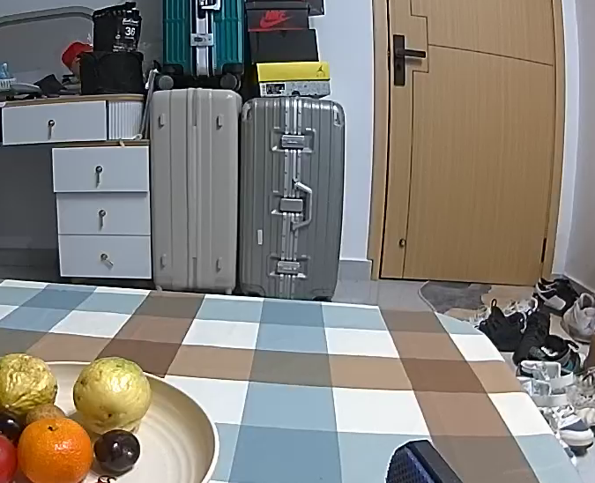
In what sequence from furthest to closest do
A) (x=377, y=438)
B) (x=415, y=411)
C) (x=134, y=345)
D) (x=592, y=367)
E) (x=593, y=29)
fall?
1. (x=593, y=29)
2. (x=592, y=367)
3. (x=134, y=345)
4. (x=415, y=411)
5. (x=377, y=438)

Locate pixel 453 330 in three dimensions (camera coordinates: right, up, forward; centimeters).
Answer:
(17.1, -9.1, 56.4)

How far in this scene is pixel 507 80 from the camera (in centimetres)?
253.7

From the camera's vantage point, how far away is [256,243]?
1947 millimetres

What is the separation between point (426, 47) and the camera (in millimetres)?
2462

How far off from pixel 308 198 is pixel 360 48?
0.95m

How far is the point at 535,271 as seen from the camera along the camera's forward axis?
2740 mm

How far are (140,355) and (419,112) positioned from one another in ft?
7.62

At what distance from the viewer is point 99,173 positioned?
185.7cm

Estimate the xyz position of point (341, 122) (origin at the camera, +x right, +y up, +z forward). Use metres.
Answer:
(0.168, 0.422, 1.915)

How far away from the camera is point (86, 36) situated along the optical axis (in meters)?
2.18

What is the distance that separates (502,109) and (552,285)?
87.8cm

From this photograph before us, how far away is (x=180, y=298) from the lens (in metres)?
0.60

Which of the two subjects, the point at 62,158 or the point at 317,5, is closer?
the point at 62,158

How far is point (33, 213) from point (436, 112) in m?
1.97

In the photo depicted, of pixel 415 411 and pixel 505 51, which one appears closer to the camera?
pixel 415 411

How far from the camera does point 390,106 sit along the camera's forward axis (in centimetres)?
250.0

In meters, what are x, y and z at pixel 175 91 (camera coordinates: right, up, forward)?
(-0.407, 0.533, 1.819)

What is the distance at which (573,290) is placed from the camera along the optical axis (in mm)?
2383

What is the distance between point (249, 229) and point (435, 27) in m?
1.41

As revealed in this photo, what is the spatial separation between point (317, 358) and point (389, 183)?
7.166 ft

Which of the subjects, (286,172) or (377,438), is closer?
(377,438)

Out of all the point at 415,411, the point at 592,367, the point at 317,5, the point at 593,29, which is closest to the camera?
the point at 415,411
